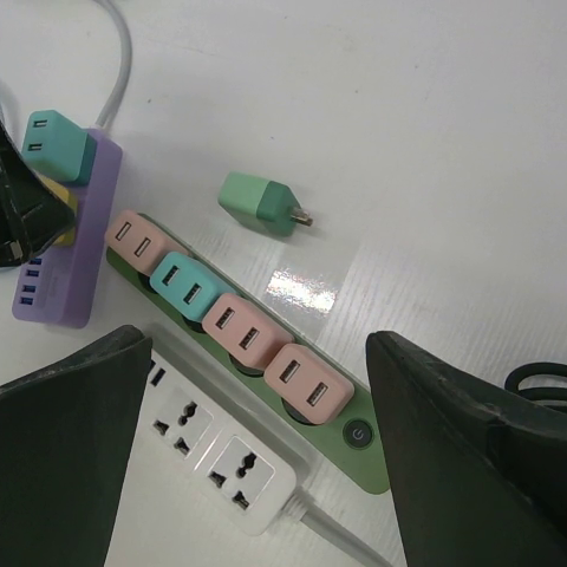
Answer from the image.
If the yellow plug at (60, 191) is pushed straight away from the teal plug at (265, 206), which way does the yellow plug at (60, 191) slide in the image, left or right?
left
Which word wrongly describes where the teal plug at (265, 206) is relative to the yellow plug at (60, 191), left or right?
left
